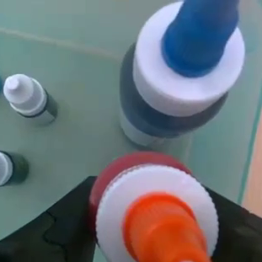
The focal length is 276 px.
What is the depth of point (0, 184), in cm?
13.9
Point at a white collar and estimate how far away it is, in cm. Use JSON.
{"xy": [111, 187], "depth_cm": 7.0}
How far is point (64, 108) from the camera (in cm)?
16.7
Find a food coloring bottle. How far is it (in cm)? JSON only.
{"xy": [154, 214], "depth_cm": 5.9}
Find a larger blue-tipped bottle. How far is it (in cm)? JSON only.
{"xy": [187, 65], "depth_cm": 6.4}
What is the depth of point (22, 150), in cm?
16.5
